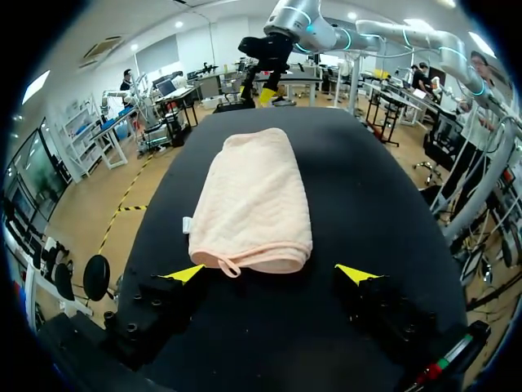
Tell me if the towel at (251,203) is wider than 40 centimeters. (yes/no) -> no
